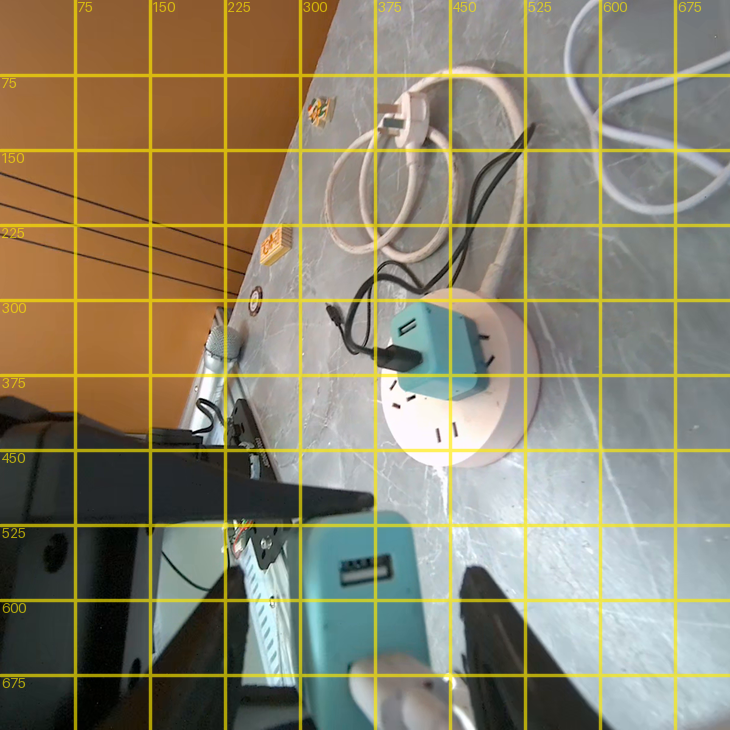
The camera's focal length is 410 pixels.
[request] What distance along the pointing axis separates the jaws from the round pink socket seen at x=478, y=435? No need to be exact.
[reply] 4 inches
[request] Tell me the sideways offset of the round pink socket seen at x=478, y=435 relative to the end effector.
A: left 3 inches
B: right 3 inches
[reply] B: right 3 inches
